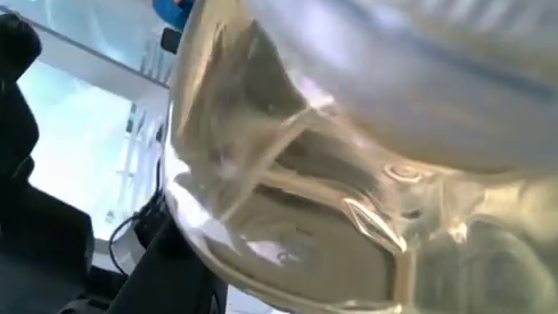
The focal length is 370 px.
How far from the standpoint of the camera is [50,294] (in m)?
0.257

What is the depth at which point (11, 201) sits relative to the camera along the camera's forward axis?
0.737ft

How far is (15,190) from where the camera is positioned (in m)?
0.228

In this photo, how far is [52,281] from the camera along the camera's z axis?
0.253 m

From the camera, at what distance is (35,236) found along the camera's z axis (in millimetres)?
240

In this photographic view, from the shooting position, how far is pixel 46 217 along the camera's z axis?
0.247 metres

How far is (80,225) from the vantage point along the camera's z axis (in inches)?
10.65

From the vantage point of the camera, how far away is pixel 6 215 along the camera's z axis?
8.68 inches

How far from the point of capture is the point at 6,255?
233mm
